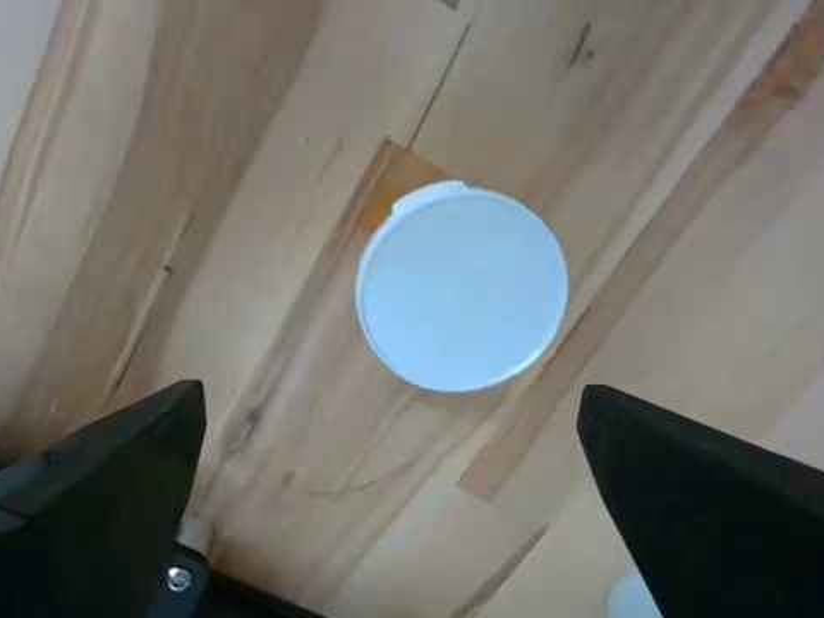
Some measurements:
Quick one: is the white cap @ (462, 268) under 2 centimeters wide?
no
